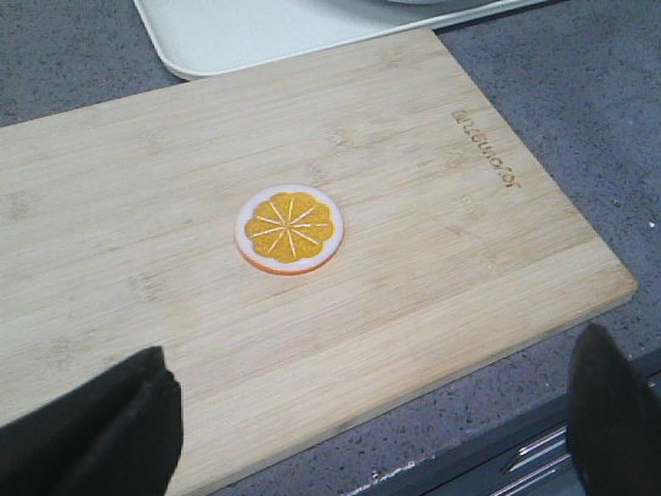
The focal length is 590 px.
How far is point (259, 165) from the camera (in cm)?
34.2
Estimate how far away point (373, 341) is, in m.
0.29
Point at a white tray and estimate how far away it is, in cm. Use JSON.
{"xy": [201, 37], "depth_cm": 41.9}
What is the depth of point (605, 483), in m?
0.09
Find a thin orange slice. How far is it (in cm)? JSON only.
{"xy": [289, 224], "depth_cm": 31.7}
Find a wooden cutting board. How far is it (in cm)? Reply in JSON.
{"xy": [468, 260], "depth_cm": 31.8}
